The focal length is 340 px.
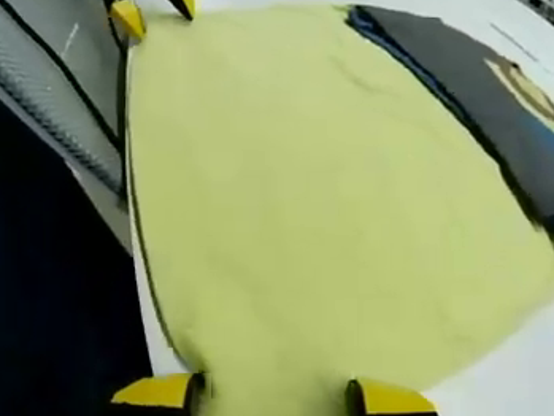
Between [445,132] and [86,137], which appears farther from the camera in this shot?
[445,132]

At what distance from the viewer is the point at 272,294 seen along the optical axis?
0.13 metres

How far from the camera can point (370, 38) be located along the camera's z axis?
0.28 meters

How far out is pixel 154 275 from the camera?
13.5cm

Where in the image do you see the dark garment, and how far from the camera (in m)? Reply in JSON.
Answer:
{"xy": [503, 110], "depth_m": 0.243}

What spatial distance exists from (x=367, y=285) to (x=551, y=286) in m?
0.12

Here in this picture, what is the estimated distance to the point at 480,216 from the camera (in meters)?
0.16

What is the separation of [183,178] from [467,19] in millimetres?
523

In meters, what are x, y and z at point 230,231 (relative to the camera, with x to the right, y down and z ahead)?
(-0.021, 0.010, 0.150)

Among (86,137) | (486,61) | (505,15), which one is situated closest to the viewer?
(86,137)

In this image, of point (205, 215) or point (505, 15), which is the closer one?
point (205, 215)

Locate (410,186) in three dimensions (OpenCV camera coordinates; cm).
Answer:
(7.1, -1.2, 17.1)

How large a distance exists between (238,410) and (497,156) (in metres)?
0.23

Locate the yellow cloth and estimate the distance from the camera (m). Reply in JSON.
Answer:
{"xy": [329, 196], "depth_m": 0.164}

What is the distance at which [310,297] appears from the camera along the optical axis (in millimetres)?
133

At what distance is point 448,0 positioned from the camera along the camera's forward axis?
1.555 ft

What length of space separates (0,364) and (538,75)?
608 mm

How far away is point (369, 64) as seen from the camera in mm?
252

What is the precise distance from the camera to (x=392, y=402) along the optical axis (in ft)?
0.27
